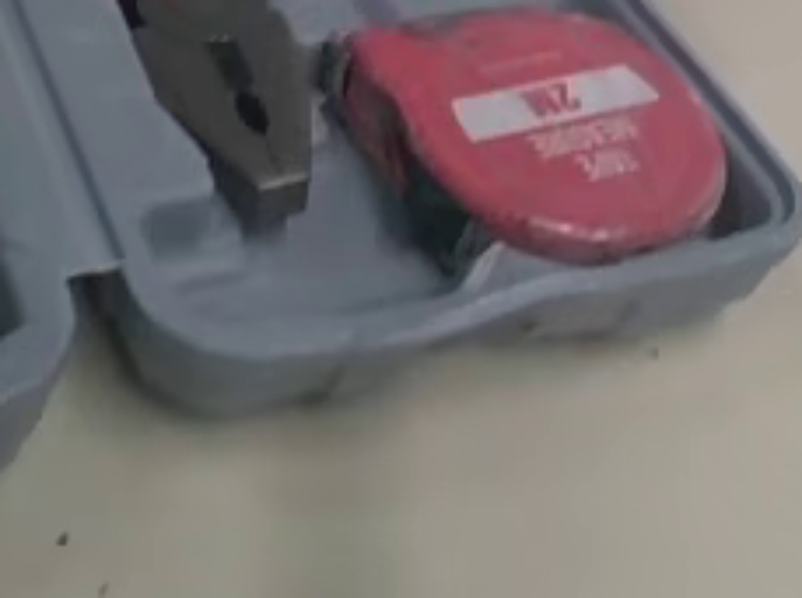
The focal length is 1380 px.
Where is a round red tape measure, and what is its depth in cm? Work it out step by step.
Position in the image: (530, 127)
Edges: (351, 134), (716, 134)
Apparent size = 716 - 351 = 365 px
Actual size ≈ 6.2 cm
Distance = focal length × actual size / apparent size = 1380 × 6.2 / 365 = 23.4 cm
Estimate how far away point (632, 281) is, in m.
0.213
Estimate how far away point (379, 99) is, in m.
0.226
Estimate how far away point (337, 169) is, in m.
0.225
